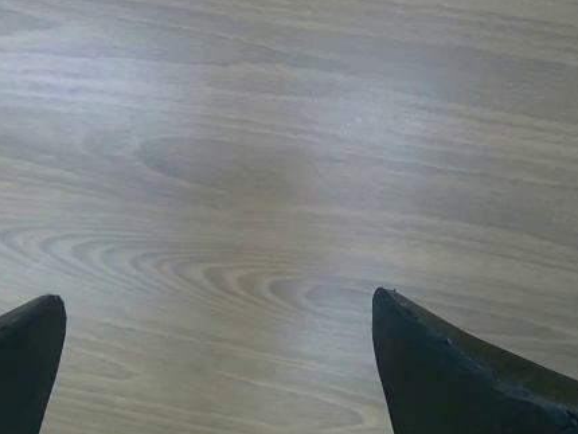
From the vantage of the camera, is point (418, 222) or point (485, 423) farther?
point (418, 222)

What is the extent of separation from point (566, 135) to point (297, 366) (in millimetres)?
206

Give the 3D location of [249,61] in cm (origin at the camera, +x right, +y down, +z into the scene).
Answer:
(-2.4, -9.0, 31.1)

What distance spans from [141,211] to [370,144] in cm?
14.3

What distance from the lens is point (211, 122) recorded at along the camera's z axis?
315mm

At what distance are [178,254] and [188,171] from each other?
52 mm

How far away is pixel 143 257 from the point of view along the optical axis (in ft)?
1.065

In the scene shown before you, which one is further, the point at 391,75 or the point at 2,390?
the point at 391,75

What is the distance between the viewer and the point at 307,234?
32.3 centimetres

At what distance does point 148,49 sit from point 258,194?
0.108 metres

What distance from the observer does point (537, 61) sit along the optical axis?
0.312m

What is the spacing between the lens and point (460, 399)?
9.3 centimetres

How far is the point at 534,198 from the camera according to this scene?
32.1 centimetres

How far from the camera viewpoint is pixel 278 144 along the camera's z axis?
1.039 feet

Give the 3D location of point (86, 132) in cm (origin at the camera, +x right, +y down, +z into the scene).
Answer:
(-12.4, -5.2, 31.6)

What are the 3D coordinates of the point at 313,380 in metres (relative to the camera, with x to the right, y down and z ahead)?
(0.015, 0.103, 0.334)

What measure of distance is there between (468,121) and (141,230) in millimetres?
203

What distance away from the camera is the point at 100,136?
0.316 metres

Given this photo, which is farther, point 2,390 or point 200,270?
point 200,270

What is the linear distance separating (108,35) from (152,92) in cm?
4.2

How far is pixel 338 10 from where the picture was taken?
30.8cm
